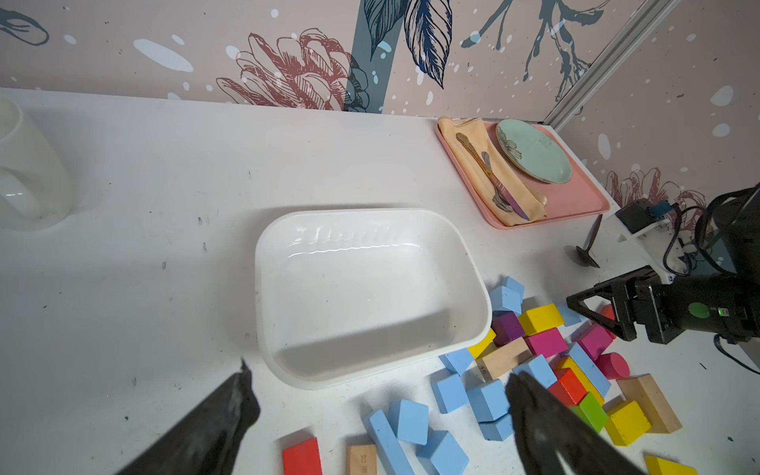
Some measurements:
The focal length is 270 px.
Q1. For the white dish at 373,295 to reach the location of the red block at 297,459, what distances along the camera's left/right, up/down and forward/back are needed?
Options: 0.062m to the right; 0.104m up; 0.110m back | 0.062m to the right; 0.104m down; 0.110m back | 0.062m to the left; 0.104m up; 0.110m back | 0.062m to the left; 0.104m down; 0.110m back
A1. 0.062m to the left; 0.104m down; 0.110m back

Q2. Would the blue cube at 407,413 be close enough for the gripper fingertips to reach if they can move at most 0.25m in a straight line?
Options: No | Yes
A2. Yes

